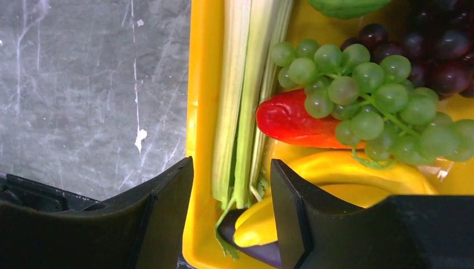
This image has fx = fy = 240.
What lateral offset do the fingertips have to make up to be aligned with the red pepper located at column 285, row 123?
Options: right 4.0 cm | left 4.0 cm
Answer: right 4.0 cm
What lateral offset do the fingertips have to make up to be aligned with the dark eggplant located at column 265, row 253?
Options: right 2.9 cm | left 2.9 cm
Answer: right 2.9 cm
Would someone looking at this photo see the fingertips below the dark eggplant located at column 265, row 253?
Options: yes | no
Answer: no
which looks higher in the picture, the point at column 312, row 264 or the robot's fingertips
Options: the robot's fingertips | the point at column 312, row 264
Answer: the robot's fingertips
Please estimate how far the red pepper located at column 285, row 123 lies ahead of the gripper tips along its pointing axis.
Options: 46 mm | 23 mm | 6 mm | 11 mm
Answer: 46 mm
